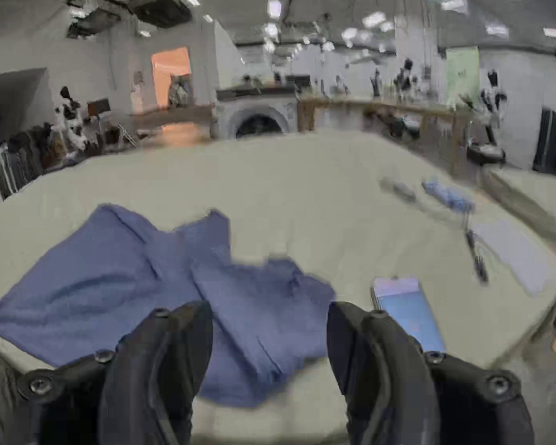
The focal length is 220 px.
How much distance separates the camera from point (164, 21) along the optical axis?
3.67 meters

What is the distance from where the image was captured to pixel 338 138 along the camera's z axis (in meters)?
1.04

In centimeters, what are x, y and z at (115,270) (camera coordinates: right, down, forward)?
(-27.5, 8.8, 31.3)

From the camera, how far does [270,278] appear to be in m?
0.30

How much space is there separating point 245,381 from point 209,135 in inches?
78.81

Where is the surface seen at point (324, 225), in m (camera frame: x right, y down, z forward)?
(0.088, 0.007, 0.422)

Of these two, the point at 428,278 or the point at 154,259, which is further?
the point at 154,259

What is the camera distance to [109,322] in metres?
0.24

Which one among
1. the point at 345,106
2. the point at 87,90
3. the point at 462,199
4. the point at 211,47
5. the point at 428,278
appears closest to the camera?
the point at 428,278

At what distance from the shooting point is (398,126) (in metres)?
3.56

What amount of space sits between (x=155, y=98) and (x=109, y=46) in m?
2.19

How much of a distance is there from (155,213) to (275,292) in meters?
0.37

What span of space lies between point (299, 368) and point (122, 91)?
6967 millimetres

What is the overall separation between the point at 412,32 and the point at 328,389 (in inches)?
293.18

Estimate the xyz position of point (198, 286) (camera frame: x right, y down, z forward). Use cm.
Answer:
(-10.7, 8.9, 28.7)

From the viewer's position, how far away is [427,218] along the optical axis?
0.41 metres

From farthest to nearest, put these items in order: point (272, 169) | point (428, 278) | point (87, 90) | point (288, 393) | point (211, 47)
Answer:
point (211, 47) → point (87, 90) → point (272, 169) → point (428, 278) → point (288, 393)

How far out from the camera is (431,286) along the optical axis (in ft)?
0.89

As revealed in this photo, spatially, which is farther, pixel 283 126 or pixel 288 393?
pixel 283 126

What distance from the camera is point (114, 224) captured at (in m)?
0.43

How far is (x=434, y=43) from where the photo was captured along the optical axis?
3.94m

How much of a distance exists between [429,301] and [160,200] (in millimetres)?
612

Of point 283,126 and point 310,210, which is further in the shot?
point 283,126
